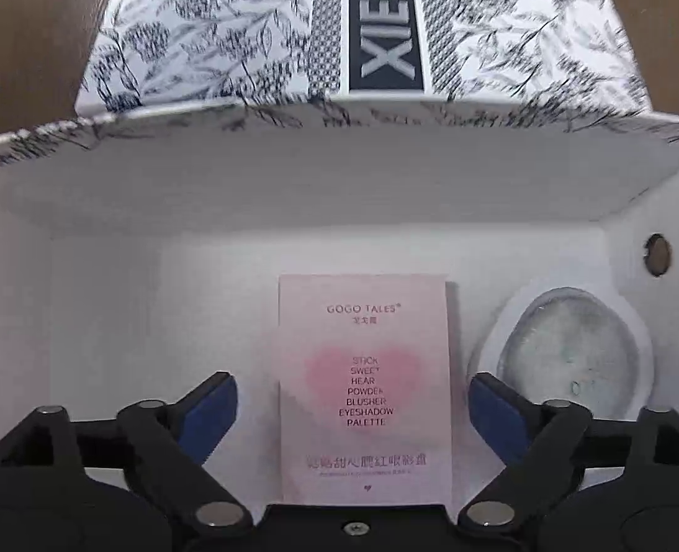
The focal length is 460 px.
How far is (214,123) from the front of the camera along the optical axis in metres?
0.103

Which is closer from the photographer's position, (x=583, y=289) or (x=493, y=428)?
(x=493, y=428)

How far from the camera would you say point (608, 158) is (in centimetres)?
12.7

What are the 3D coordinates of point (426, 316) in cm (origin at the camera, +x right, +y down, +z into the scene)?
(3.4, 1.6, 17.8)

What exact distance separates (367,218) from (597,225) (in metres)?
0.107

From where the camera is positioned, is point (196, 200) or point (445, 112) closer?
point (445, 112)

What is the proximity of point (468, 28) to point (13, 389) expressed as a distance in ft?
0.805

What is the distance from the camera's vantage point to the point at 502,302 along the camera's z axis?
186mm

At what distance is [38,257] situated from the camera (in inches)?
6.62

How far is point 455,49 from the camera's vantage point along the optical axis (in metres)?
0.171

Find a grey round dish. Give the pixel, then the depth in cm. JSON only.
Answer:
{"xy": [571, 350], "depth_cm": 16.3}

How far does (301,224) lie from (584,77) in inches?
5.71

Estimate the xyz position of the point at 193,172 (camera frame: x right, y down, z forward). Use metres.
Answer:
(-0.043, -0.031, 0.129)

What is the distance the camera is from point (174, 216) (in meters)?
0.166

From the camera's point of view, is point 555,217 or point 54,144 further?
point 555,217

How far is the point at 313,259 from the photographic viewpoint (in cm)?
18.6

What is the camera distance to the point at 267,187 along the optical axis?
5.79 inches

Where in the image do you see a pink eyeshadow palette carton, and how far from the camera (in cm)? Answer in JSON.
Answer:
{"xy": [363, 381], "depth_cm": 17.2}

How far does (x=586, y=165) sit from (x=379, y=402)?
0.114m
